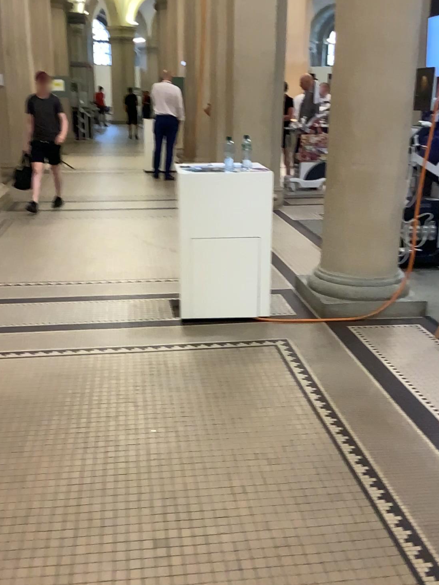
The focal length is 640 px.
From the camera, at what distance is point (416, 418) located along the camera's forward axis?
3.00 meters

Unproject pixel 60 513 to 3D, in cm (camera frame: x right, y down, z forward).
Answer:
(-56, 79, 229)

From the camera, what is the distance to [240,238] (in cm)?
409

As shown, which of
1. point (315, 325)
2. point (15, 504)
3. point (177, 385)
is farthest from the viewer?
point (315, 325)

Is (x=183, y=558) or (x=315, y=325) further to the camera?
(x=315, y=325)

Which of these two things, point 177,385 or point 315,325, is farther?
point 315,325

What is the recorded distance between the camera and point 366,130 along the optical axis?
13.4 feet

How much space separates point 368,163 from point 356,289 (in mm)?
842

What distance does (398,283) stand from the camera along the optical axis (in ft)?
14.8

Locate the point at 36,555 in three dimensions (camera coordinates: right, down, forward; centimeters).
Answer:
(-59, 85, 209)

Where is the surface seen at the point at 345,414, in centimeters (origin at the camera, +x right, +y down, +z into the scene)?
(58, 57, 304)

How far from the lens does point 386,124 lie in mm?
4059

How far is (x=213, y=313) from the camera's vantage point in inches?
165

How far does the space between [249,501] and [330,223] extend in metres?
2.45

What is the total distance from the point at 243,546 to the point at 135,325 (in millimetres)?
2114

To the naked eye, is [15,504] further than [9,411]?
No

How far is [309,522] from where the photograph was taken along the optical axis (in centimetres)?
228

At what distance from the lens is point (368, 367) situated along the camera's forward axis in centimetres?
357

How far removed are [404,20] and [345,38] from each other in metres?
0.36

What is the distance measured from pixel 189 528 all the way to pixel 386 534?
2.19 feet

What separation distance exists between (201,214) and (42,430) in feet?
5.75

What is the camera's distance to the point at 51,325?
159 inches

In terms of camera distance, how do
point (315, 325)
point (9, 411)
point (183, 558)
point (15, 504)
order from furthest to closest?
1. point (315, 325)
2. point (9, 411)
3. point (15, 504)
4. point (183, 558)
